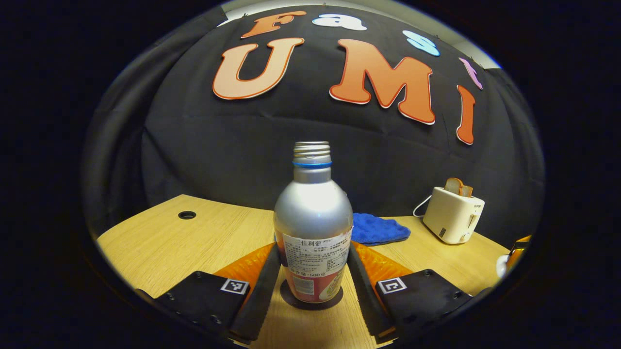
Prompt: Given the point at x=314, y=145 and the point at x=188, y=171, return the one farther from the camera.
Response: point at x=188, y=171

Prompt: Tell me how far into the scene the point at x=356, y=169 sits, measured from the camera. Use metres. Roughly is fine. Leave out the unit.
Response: 0.39

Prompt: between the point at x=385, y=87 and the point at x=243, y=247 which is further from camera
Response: point at x=385, y=87

